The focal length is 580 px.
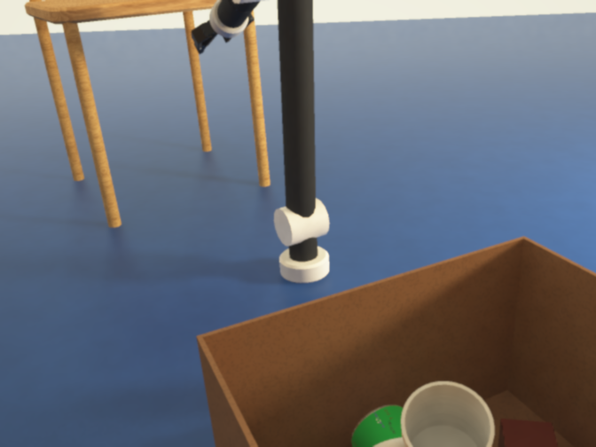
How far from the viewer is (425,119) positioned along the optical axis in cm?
192.4

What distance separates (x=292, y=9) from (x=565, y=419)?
2.072 feet

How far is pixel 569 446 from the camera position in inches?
25.33

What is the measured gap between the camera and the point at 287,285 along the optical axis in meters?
1.012

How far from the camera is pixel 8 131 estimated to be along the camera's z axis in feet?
7.028

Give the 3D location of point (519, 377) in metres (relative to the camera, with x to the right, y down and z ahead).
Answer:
(0.273, 0.190, 0.704)

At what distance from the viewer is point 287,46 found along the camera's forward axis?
0.840m

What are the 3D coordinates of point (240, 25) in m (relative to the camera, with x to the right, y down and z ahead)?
(-0.100, -0.348, 1.014)

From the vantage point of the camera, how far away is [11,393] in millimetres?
803

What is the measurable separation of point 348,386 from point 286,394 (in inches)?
2.87

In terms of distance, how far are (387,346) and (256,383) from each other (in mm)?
148

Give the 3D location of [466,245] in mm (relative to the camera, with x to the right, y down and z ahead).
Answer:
(324, 42, 1099)

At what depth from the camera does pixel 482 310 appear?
0.656 metres

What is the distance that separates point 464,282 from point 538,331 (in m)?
0.113

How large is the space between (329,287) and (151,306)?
0.304 metres

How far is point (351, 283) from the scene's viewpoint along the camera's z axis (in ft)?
3.288

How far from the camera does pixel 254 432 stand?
0.581 metres
